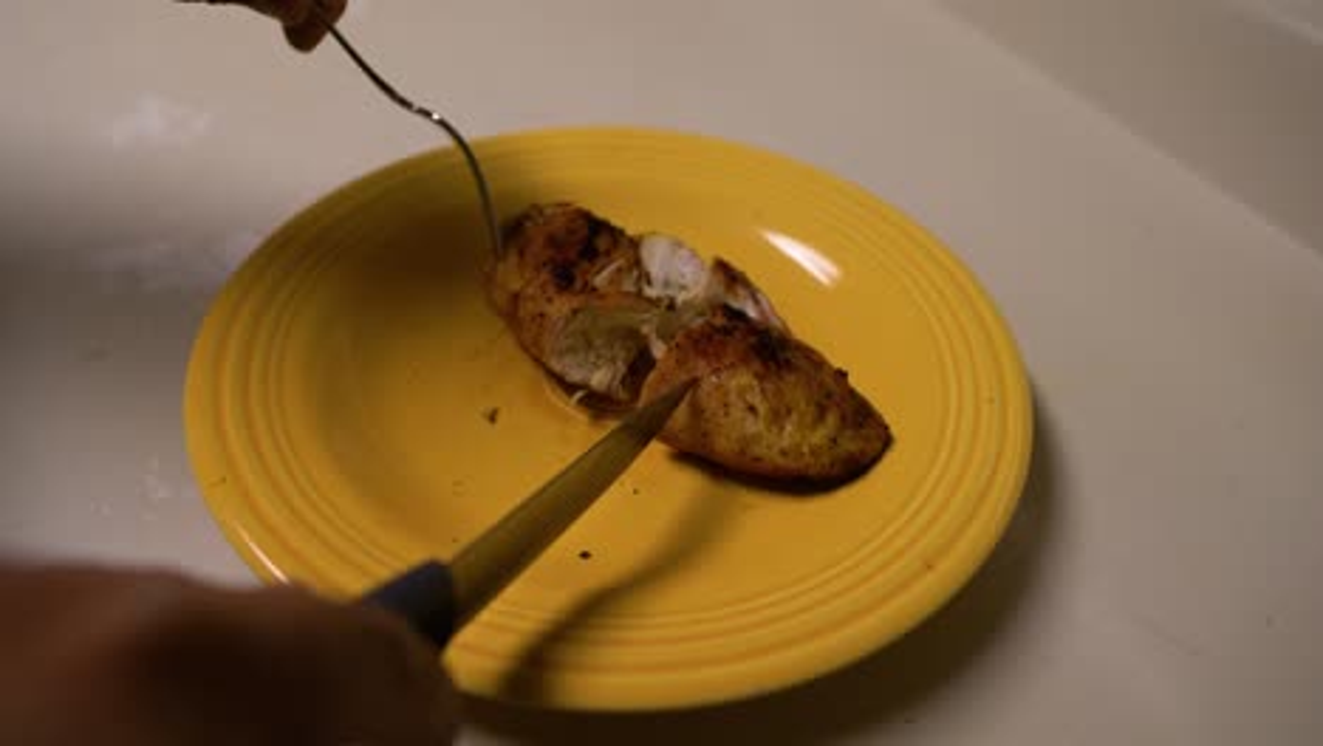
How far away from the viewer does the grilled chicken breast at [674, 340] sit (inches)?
20.3 inches

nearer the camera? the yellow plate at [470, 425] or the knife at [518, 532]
the knife

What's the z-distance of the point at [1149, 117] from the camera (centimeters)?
66.4 centimeters

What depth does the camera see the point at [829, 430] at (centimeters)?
47.8 centimeters

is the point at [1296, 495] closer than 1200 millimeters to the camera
yes

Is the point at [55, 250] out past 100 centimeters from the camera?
no

